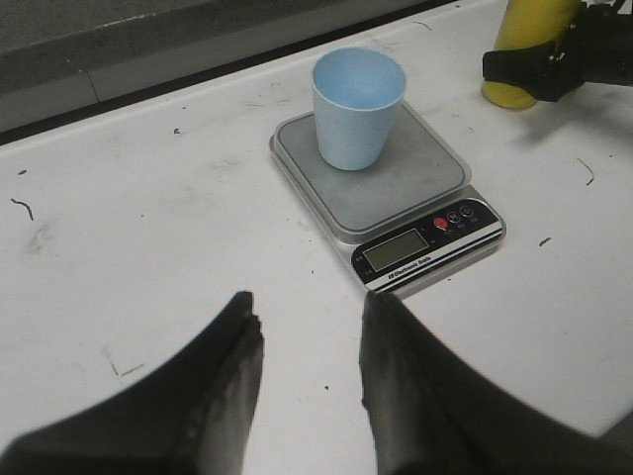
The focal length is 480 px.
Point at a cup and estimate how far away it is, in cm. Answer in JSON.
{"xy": [359, 84], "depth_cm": 42.1}
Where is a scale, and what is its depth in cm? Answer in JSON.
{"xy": [406, 220], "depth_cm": 42.0}
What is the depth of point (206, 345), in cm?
9.1
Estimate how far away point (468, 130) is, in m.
0.527
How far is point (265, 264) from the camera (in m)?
0.417
